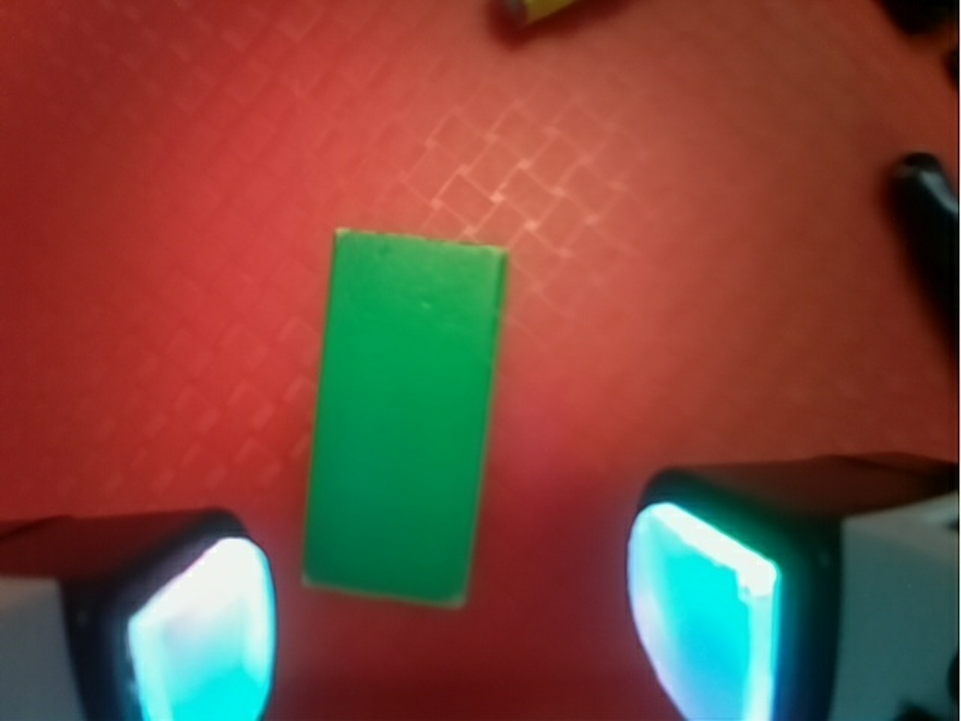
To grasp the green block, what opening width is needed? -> 2.9 centimetres.
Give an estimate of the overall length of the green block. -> 6.1 centimetres.
